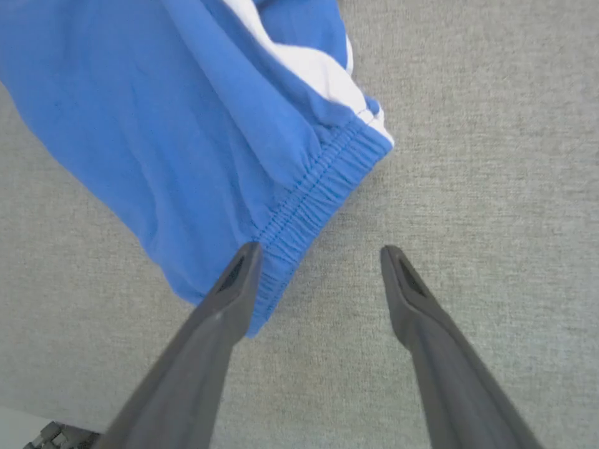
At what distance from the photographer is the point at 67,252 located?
186 millimetres

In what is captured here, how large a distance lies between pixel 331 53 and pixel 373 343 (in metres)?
0.129

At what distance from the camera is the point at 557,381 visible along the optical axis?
11.4 centimetres

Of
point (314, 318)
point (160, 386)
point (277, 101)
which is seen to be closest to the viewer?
point (160, 386)

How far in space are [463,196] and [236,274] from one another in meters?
0.098

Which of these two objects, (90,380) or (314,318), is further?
(90,380)

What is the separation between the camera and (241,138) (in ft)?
0.430

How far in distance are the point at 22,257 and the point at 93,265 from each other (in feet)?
0.194

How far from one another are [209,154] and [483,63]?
0.416 ft

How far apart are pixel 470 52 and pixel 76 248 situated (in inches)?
9.14

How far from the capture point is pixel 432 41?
0.453 ft

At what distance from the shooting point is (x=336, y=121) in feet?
0.369

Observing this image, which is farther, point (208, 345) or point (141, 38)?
point (141, 38)

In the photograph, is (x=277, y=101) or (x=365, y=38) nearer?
(x=277, y=101)

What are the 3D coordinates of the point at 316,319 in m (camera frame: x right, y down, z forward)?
(0.008, 0.044, 0.143)

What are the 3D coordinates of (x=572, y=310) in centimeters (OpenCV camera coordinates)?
(10.6, 3.3, 11.4)

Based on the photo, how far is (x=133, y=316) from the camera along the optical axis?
172 mm

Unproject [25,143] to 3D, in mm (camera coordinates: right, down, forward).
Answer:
(-180, -54, 203)

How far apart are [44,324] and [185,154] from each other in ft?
0.492

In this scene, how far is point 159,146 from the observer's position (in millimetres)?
147

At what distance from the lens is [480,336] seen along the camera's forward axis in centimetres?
12.3

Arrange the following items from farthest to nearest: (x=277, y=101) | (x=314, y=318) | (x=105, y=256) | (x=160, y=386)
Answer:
(x=105, y=256) > (x=314, y=318) > (x=277, y=101) > (x=160, y=386)

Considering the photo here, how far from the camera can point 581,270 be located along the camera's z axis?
0.374 feet
